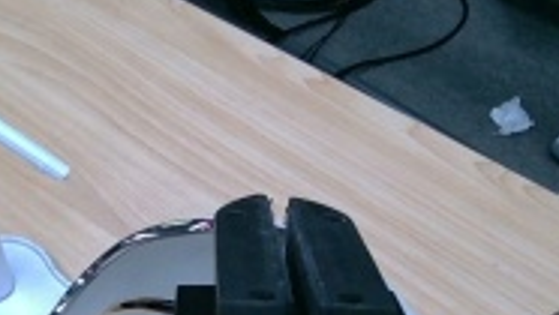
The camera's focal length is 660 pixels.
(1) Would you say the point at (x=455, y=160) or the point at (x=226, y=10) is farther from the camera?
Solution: point at (x=226, y=10)
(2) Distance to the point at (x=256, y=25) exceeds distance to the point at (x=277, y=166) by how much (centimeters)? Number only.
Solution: 116
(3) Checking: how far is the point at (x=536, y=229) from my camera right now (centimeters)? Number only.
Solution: 37
